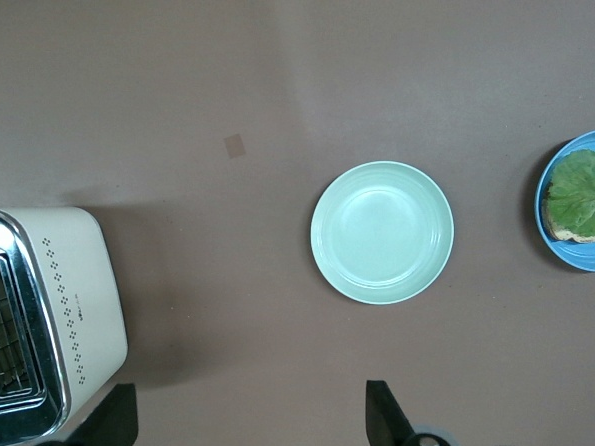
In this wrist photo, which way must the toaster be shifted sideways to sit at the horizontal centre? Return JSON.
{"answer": "right"}
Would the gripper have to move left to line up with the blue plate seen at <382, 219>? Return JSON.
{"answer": false}
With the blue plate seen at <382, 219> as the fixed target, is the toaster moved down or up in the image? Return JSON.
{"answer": "up"}
